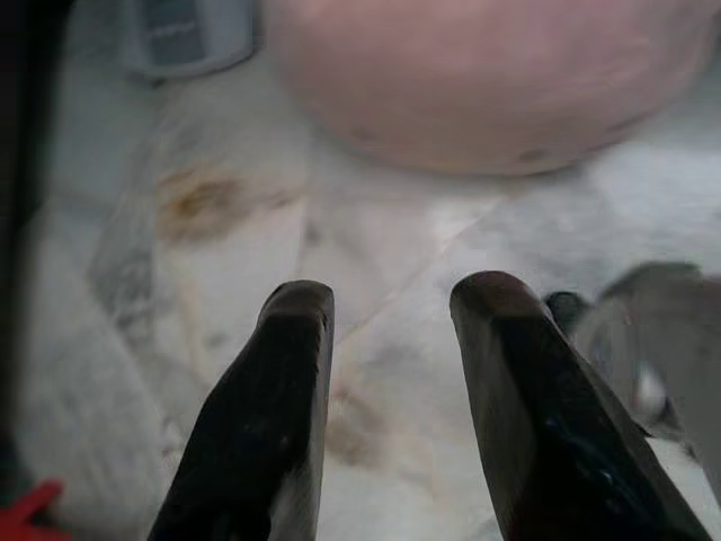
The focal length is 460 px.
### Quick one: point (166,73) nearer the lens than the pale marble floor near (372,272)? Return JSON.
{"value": false}

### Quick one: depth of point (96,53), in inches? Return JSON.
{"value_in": 32.9}

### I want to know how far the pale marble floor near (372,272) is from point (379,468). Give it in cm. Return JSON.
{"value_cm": 28.1}

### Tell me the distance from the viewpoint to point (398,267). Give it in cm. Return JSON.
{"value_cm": 64.7}

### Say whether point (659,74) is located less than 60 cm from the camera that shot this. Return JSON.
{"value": true}

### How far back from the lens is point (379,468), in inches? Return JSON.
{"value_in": 25.8}

